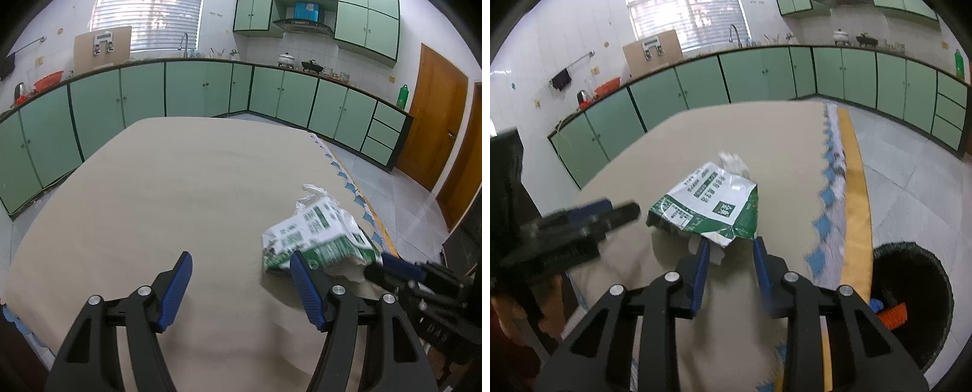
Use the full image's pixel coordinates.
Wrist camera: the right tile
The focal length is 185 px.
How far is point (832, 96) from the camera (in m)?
1.872
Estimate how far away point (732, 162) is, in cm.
18.6
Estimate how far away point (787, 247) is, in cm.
14.7
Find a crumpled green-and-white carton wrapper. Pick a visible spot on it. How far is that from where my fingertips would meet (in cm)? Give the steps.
Where the fingertips would meet: pixel (733, 248), depth ≈ 12.9 cm
Crumpled green-and-white carton wrapper: pixel (710, 205), depth ≈ 14.1 cm
Forward = object depth - fingertip depth = 14.1 - 12.9 = 1.2 cm
Right of the fingertips ≈ -1.8 cm
Down from the fingertips ≈ -3.0 cm
Total distance = √(forward² + right² + down²) = √(1.2² + (-1.8)² + (-3.0)²) = 3.7 cm
